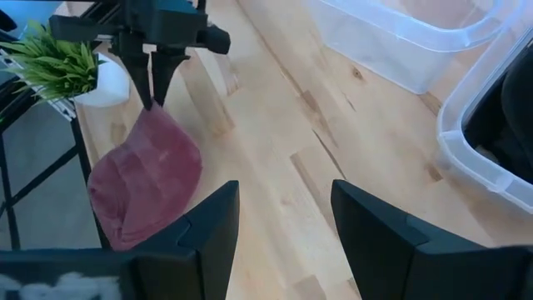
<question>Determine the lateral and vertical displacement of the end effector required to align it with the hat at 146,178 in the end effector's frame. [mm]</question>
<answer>177 millimeters to the left; 113 millimeters down</answer>
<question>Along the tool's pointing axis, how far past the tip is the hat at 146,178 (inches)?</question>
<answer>Approximately 9.5 inches</answer>
